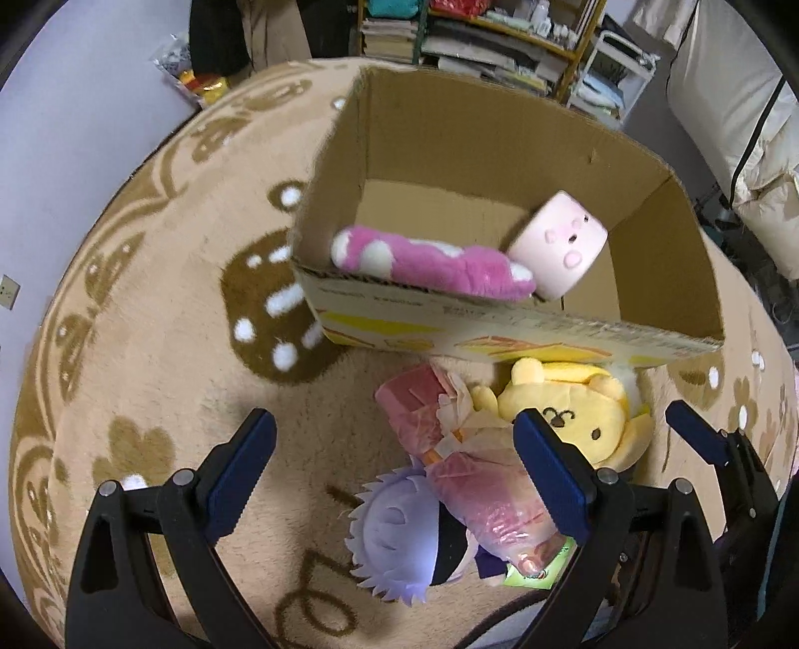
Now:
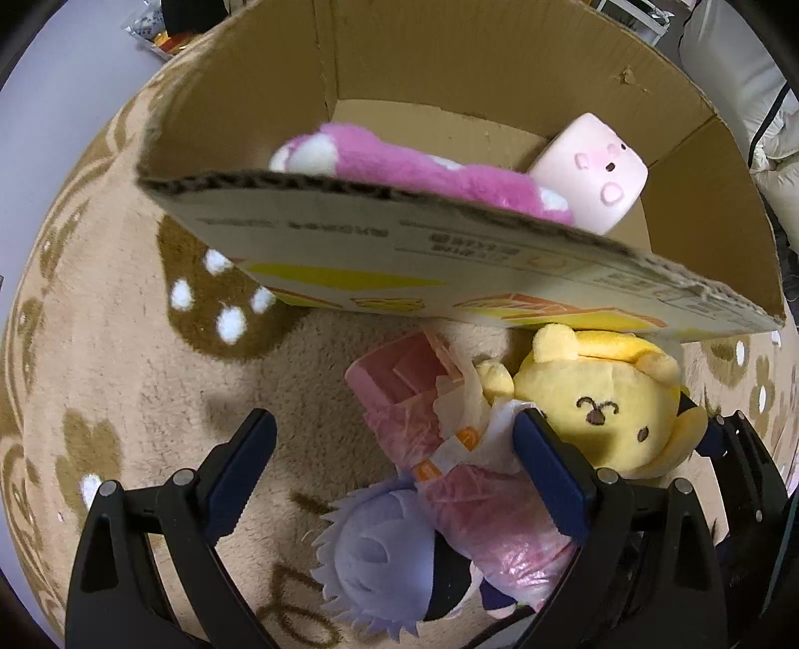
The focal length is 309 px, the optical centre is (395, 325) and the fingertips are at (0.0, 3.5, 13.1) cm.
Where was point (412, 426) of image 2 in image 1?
[422, 426]
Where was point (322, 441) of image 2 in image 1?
[355, 445]
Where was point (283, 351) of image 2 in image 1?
[327, 377]
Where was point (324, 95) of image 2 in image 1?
[359, 179]
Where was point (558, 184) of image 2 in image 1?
[531, 255]
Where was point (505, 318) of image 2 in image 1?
[489, 355]
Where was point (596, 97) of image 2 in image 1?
[569, 176]
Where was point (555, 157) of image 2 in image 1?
[531, 233]
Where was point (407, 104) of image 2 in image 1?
[420, 186]
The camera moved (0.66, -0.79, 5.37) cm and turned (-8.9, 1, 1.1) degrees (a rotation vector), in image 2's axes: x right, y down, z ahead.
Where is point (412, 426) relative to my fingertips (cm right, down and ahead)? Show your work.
In image 1: (422, 426)
Lens distortion: small
Without the rotation = (422, 426) rotated by (8.9, -1, -1.1) degrees = (417, 374)
Disparity in y = 374 - 426 = -52 px
Pixels from centre = 374 - 325 = 49 px
Depth = (focal length * move down - pixels from centre * move ahead) / disparity = (309 * (-0.79) - 49 * 5.37) / (-52) = (-244.11 - 263.13) / (-52) = -507.24 / (-52) = 9.8 cm
Right of the camera = (x - centre x) * depth / focal length = (412 - 395) * 9.8 / 309 = 0.5 cm
Down from the camera = (y - centre y) * depth / focal length = (426 - 325) * 9.8 / 309 = 3.2 cm
Offset = (right, down, depth) - fingertips = (0.5, 3.2, 9.8) - (0.0, 3.5, 13.1) = (0.5, -0.3, -3.3) cm
If I closed now, would that point be between the fingertips? maybe
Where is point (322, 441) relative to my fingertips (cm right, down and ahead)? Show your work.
In image 1: (355, 445)
Lens distortion: small
Without the rotation = (355, 445) rotated by (8.9, -1, -1.1) degrees = (353, 393)
Disparity in y = 393 - 441 = -48 px
Pixels from centre = 393 - 325 = 68 px
Depth = (focal length * move down - pixels from centre * move ahead) / disparity = (309 * (-0.79) - 68 * 5.37) / (-48) = (-244.11 - 365.16) / (-48) = -609.27 / (-48) = 12.7 cm
Right of the camera: about -3.2 cm
Down from the camera: about 5.1 cm
Offset = (right, down, depth) - fingertips = (-3.2, 5.1, 12.7) - (0.0, 3.5, 13.1) = (-3.2, 1.6, -0.4) cm
If I closed now, would that point be between the fingertips? maybe
